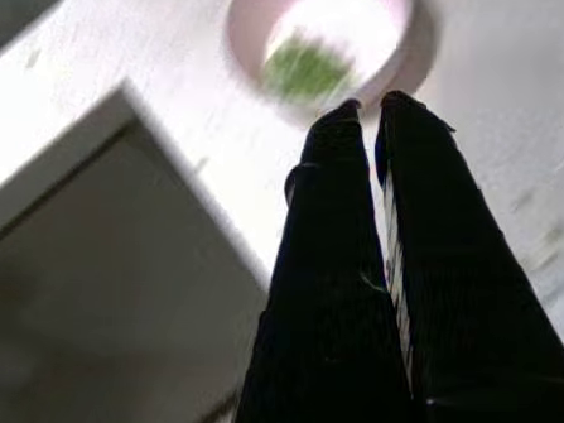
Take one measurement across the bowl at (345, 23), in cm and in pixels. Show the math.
Real size ~ 11.5 cm
Edges: (227, 23), (409, 23)
Size in the image = 409 - 227 = 182 px
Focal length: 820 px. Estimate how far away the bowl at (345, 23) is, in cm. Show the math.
Distance = focal length * real size / size in the image = 820 * 11.5 / 182 = 51.8 cm
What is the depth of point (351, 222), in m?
0.105
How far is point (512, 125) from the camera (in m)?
0.481
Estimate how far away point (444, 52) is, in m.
0.511
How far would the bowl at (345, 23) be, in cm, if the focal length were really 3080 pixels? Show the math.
Distance = focal length * real size / size in the image = 3080 * 11.5 / 182 = 194.6 cm
